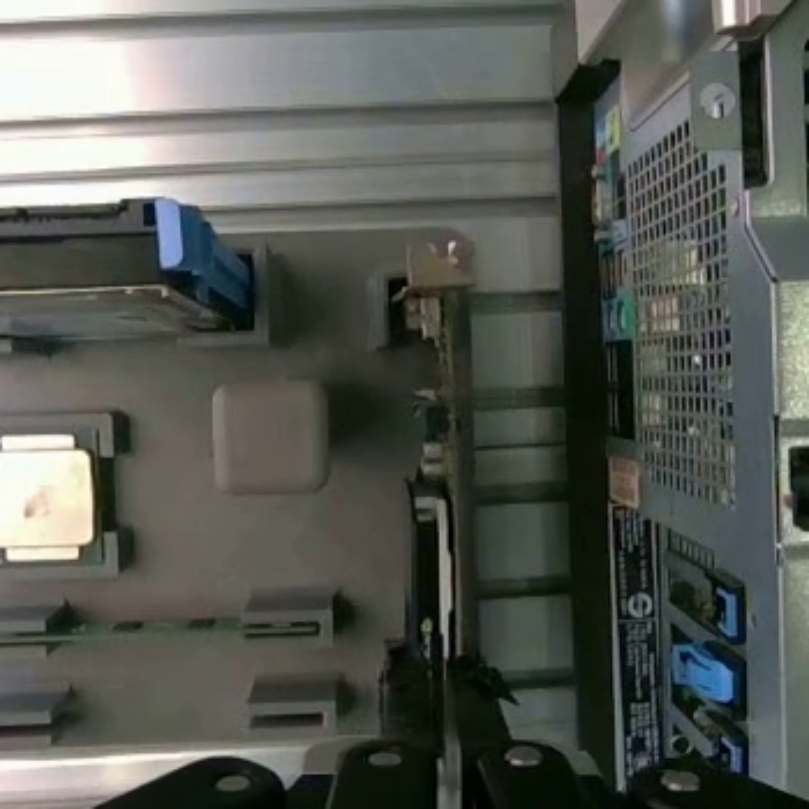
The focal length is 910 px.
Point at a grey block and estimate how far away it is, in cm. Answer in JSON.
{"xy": [271, 426], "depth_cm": 23.2}
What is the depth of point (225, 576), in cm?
37.4
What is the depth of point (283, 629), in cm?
34.8
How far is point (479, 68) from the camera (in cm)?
37.5
